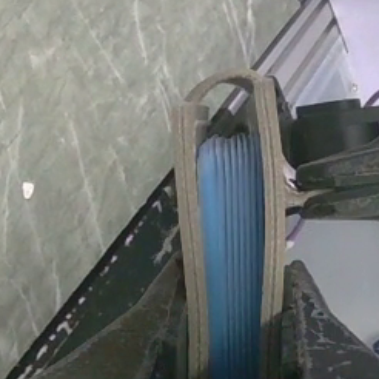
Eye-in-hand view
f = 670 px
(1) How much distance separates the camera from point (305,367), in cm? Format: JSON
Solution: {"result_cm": 8.1}
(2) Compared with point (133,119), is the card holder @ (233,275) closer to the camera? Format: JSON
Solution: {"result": true}
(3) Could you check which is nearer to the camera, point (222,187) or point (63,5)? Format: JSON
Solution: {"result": "point (222,187)"}
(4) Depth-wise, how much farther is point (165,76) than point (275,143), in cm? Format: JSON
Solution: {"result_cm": 42.6}
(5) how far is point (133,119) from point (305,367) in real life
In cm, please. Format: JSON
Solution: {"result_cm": 43.0}
